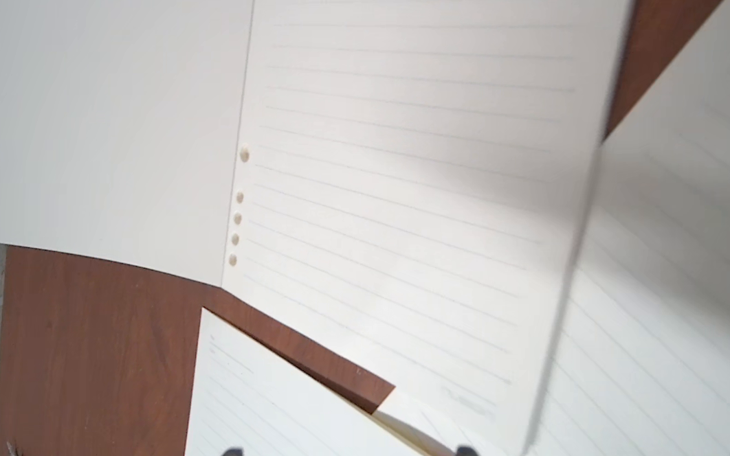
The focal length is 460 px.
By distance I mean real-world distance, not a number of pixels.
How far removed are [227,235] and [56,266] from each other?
8.73 inches

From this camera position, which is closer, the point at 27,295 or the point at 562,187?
the point at 562,187

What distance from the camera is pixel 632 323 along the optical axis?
12.3 cm

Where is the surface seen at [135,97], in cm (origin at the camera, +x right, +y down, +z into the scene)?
(-12.1, -6.4, 24.1)

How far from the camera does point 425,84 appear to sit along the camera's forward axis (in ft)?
0.510

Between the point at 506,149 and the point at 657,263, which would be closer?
the point at 657,263

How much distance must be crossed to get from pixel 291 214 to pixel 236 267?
44 mm

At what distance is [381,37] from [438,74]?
0.028 m

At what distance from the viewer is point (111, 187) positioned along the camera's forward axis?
254 mm

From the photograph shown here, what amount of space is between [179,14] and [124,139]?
0.225ft

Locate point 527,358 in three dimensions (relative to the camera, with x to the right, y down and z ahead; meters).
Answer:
(0.048, 0.036, 0.140)

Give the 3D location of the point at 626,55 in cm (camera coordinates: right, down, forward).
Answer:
(6.8, -4.2, 12.0)

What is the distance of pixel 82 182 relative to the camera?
255 mm

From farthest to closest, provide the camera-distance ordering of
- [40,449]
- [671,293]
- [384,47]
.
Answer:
[40,449] > [384,47] > [671,293]

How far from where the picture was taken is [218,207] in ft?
0.742

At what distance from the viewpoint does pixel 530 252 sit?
13.8 cm

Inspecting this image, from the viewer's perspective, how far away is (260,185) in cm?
20.8

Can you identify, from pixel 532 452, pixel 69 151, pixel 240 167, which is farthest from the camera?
pixel 69 151

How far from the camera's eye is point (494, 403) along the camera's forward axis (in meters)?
0.147

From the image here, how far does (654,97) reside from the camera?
0.117 m

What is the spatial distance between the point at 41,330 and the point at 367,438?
0.341 metres

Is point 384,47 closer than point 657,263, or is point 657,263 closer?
point 657,263

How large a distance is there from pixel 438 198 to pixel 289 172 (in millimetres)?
72
